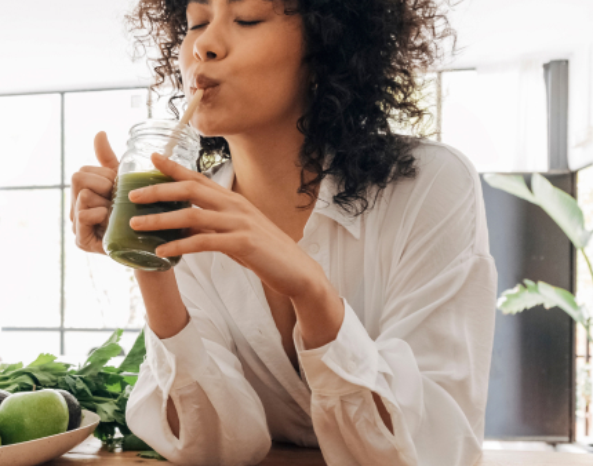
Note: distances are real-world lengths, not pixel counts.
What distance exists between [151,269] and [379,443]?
0.37m

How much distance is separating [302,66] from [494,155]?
580cm

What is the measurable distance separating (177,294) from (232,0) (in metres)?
0.49

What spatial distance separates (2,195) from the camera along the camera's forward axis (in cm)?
762

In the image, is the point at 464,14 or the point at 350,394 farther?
the point at 464,14

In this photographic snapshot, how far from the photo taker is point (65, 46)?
6098 millimetres

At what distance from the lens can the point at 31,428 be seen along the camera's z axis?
0.94 m

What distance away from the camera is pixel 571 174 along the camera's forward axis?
6619mm

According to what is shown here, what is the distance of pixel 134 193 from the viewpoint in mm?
767

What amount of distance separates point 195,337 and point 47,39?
564cm

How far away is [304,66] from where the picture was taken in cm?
125

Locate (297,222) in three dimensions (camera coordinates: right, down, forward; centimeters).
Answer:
(0, -2, 132)

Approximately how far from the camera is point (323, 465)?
3.51 feet

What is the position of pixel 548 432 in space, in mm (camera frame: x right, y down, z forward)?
(2216, 1762, 6205)

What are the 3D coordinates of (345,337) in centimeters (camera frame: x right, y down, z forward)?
(6, 13, 87)

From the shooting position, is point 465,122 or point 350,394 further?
point 465,122

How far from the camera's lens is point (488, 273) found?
1.04 metres

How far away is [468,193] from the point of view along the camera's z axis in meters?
1.11

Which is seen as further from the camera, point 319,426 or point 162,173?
point 319,426

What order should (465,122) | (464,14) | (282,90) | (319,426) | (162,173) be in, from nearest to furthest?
(162,173), (319,426), (282,90), (464,14), (465,122)

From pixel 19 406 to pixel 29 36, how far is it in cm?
562

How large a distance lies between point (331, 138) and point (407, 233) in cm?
27

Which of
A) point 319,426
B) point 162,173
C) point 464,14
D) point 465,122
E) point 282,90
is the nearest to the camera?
point 162,173
